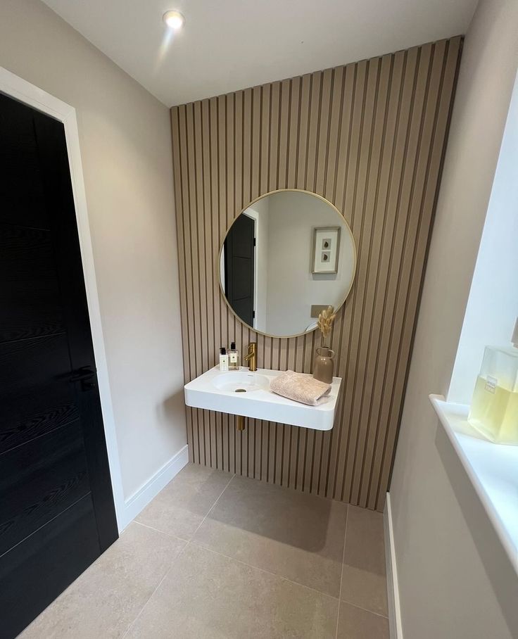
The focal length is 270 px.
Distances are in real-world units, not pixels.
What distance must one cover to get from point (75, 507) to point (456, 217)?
2062mm

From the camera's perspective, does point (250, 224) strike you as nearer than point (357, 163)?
No

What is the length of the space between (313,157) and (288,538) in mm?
2127

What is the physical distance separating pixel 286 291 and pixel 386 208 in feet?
2.21

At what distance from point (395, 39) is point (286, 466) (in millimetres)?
2370

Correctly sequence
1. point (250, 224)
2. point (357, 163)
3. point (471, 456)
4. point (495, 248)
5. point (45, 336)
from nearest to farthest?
point (471, 456), point (495, 248), point (45, 336), point (357, 163), point (250, 224)

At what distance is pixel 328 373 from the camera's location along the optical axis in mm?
1506

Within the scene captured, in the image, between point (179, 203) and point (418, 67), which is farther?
point (179, 203)

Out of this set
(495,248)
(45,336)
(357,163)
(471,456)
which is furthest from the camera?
(357,163)

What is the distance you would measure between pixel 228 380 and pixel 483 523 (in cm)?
135

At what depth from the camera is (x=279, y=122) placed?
1.44 metres

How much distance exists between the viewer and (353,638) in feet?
3.67

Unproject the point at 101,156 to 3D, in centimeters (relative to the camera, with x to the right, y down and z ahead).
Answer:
(-75, -78, 128)

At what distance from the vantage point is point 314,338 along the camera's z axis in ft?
5.31

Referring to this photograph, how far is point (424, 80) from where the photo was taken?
120cm

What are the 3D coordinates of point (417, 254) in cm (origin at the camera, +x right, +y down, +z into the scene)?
(80, -33, 135)

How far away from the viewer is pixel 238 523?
5.34 ft

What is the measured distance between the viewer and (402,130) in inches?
49.9

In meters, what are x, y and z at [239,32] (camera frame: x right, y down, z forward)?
(-0.08, -1.22, 1.13)

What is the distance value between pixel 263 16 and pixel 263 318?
1356 millimetres

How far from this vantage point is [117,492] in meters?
1.51

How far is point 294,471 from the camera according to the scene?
1851 millimetres

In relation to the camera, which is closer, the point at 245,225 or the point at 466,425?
the point at 466,425
